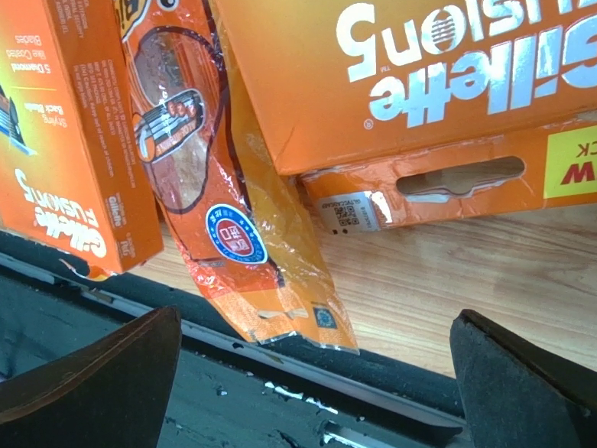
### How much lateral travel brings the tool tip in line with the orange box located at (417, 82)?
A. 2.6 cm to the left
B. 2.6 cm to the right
B.

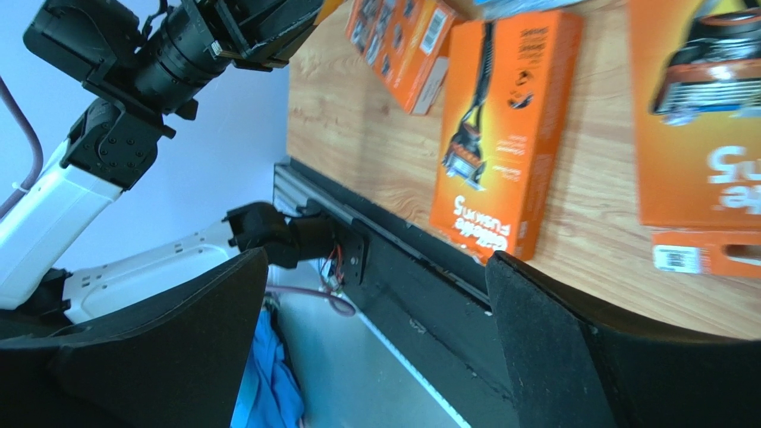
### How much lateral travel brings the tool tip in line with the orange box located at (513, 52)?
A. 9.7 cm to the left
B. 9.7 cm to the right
B.

